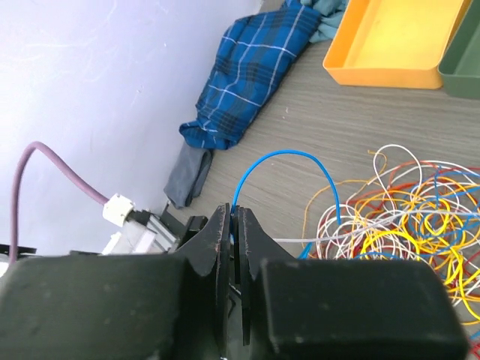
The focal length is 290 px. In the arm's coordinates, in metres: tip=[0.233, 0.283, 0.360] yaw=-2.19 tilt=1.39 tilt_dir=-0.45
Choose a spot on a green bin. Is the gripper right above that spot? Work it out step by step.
Green bin: pixel (459, 67)
Spot straight below the gripper: (408, 280)
Offset right in the image: about 0.131 m
Offset up in the image: about 0.276 m
Image right, in the arm's axes = (cos(yaw), sin(yaw)) = (cos(-2.19), sin(-2.19)) = (-0.580, -0.814)
Image up, in the arm's axes = (-sin(yaw), cos(yaw)) = (0.814, -0.580)
Move = offset right * image right + offset up * image up = 0.131 * (-0.580, -0.814) + 0.276 * (0.814, -0.580) = (0.149, -0.267) m
New position = tip + move = (0.233, 0.283) + (0.149, -0.267) = (0.382, 0.016) m
Length of the move = sqrt(0.149^2 + (-0.267)^2) = 0.306 m
Lined up (within 0.02 m)? 0.306 >= 0.02, so no
